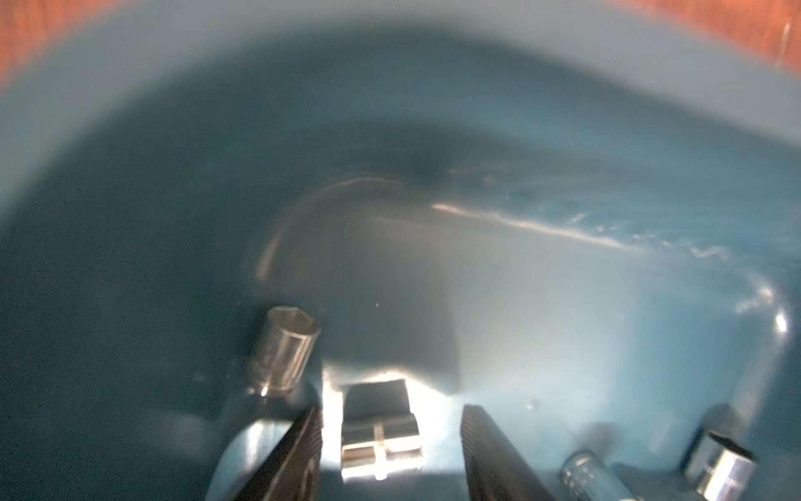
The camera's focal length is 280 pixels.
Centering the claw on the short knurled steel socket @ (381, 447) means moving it 0.5 centimetres to the left and 1.1 centimetres down.
